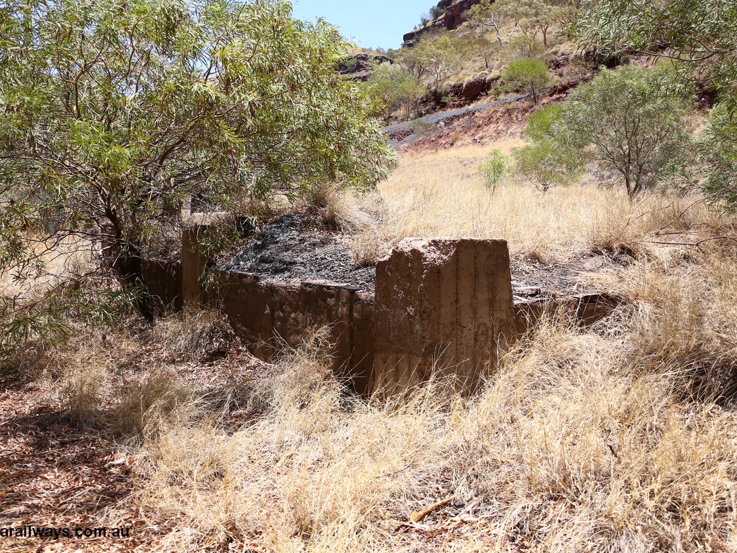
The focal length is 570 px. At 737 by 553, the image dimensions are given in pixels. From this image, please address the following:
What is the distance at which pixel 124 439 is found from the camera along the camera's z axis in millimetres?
3747

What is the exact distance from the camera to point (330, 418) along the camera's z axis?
369 centimetres

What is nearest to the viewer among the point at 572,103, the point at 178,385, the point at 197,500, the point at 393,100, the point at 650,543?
the point at 650,543

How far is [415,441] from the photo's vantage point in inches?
124

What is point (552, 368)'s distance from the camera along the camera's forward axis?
366cm

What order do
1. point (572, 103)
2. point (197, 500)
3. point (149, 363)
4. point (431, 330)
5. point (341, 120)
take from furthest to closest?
point (572, 103) > point (341, 120) > point (149, 363) > point (431, 330) > point (197, 500)

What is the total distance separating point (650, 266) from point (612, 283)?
34 cm

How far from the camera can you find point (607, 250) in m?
5.30

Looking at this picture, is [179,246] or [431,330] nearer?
[431,330]

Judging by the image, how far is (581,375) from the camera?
3435 millimetres

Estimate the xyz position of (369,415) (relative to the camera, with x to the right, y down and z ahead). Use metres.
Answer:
(0.01, 0.86, 3.55)

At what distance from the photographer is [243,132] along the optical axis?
5.30m

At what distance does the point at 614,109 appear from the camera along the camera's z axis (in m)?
10.6

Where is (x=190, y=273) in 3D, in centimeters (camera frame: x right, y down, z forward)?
(-190, -4, 606)

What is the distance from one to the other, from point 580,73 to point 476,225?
2803cm

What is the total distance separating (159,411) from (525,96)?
102 feet

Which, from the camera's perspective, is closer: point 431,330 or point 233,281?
point 431,330

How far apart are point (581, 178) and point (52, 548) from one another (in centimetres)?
1519

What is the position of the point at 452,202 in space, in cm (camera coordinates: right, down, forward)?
(96, -86, 666)

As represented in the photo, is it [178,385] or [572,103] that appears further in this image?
[572,103]

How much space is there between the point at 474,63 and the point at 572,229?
4169 centimetres

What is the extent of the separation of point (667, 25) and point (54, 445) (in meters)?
5.74

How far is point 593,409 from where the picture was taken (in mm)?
3018
